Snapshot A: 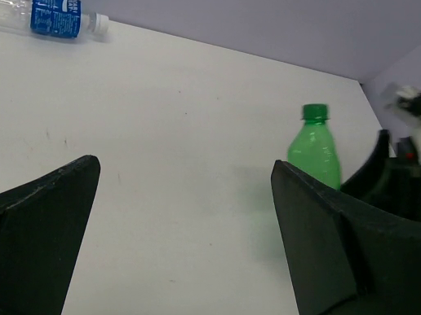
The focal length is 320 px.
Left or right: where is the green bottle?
Right
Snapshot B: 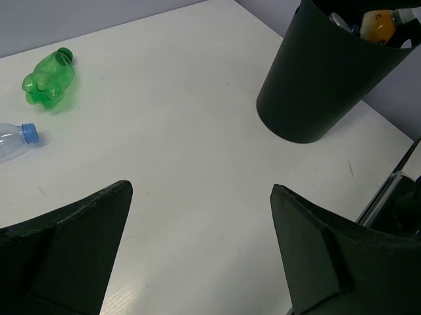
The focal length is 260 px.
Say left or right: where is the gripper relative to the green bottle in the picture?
Right
